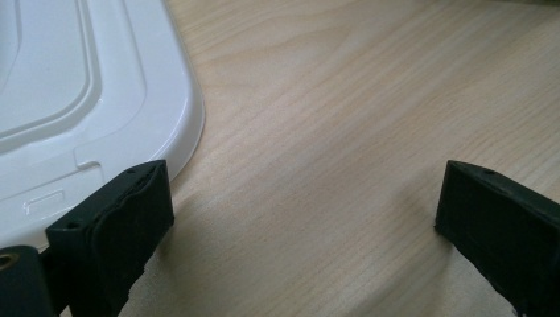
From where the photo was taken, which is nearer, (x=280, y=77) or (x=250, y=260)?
(x=250, y=260)

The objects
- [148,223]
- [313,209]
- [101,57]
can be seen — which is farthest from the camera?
[101,57]

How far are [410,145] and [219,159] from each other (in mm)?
75

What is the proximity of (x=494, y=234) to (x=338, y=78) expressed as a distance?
8.4cm

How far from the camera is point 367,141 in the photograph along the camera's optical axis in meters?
0.113

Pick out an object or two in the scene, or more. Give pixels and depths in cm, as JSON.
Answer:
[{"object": "white lid", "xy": [79, 99], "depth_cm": 11.0}]

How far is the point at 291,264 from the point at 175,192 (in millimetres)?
49

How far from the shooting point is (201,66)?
0.427 feet

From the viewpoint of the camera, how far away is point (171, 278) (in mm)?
91

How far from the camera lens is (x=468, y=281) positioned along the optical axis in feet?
0.300

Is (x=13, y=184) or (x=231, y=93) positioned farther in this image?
(x=231, y=93)

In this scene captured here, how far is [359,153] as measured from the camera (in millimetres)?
111

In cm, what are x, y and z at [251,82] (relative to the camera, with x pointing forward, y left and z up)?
(12.6, 1.3, 3.4)

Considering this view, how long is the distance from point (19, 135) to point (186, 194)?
6.4cm

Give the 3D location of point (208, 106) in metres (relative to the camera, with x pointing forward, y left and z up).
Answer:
(0.121, 0.030, 0.022)

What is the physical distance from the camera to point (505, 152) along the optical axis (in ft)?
0.367

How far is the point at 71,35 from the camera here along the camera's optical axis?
0.124 meters

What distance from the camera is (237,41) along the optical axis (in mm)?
137
